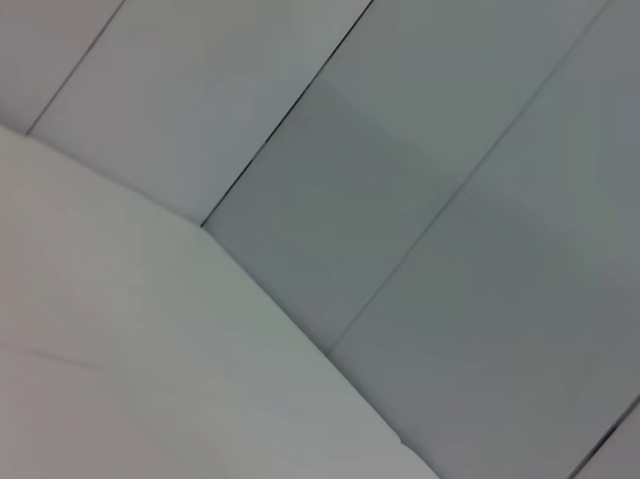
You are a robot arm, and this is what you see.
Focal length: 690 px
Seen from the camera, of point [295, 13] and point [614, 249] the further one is point [295, 13].
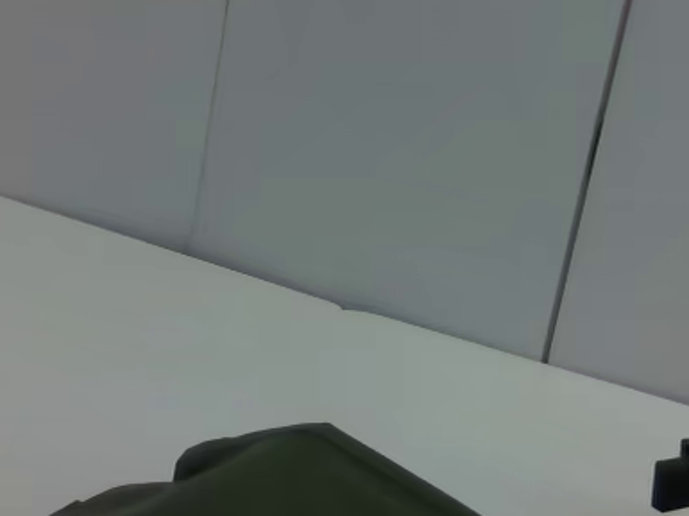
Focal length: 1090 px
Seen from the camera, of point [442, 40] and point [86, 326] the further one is point [442, 40].
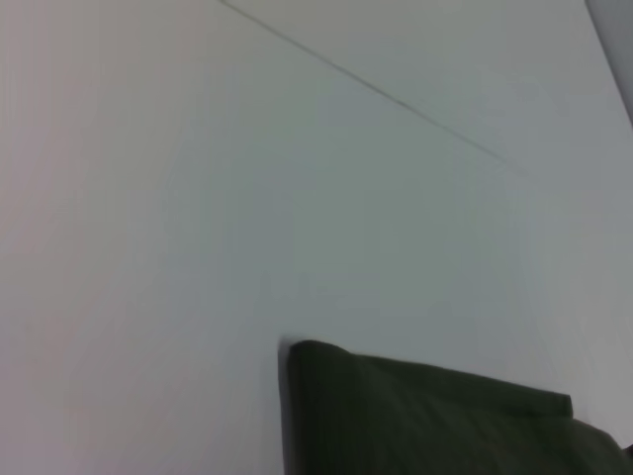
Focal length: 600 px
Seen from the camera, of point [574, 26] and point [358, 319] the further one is point [574, 26].
